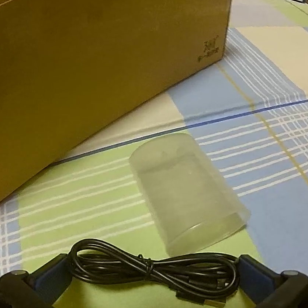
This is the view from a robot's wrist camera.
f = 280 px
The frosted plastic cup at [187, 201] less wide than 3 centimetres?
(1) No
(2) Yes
1
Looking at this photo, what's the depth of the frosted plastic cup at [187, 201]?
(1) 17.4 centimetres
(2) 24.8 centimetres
1
